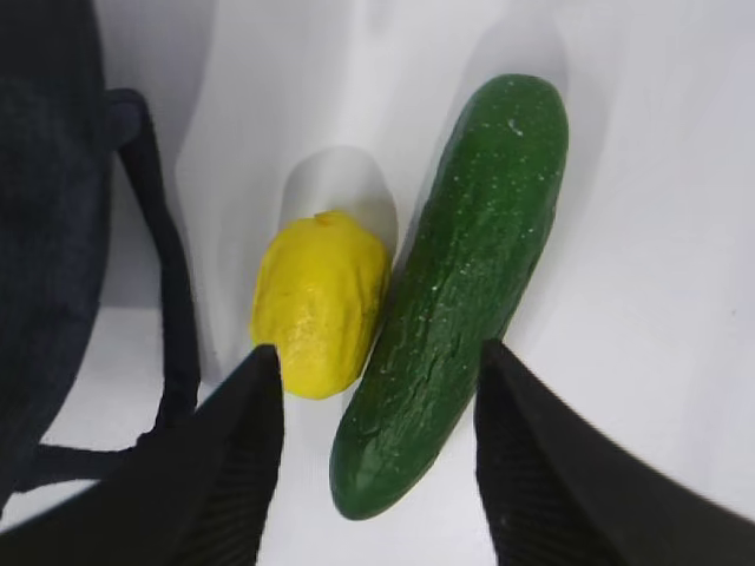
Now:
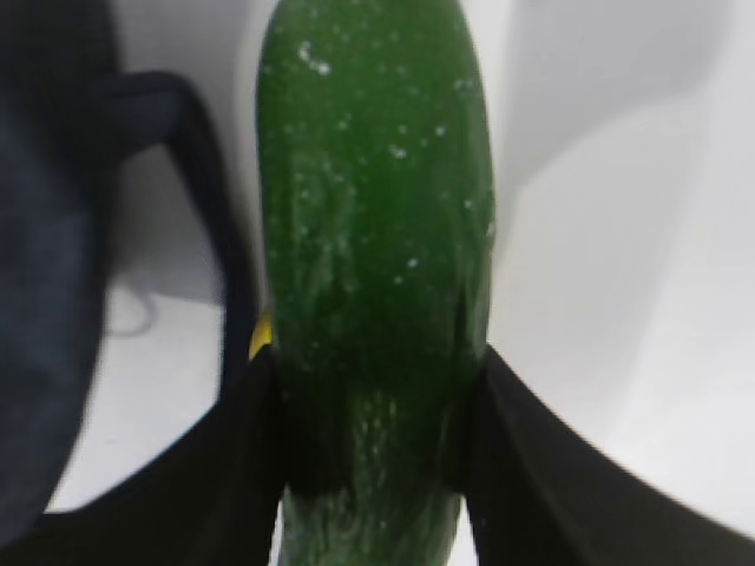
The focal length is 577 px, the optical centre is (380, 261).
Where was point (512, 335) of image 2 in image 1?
hidden
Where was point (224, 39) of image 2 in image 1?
[182, 59]
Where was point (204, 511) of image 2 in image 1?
on the gripper
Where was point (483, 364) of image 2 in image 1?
on the gripper
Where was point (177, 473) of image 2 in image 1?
on the gripper
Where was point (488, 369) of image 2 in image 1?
on the gripper
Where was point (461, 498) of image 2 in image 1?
on the gripper
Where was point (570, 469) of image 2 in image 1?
on the gripper
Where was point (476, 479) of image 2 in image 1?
on the gripper
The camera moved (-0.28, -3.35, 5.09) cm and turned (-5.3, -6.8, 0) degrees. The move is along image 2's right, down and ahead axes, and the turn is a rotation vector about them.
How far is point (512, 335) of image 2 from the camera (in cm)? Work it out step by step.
Match in image 1: hidden, so can't triangulate
Estimated depth ≈ 19.3 cm
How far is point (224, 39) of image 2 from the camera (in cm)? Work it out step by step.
Match in image 1: (182, 59)
Lens distortion: small
Without the rotation = (182, 59) rotated by (5.3, 6.8, 0) degrees = (250, 5)
Disparity in y = 5 − 39 = -34 px
Pixels from centre = 5 − 261 = -256 px
Depth = (focal length × move down − pixels from centre × move ahead) ÷ disparity = (577 × (-3.35) − (-256) × 5.09) ÷ (-34) = (-1932.95 − (-1303.04)) ÷ (-34) = -629.91 ÷ (-34) = 18.5 cm
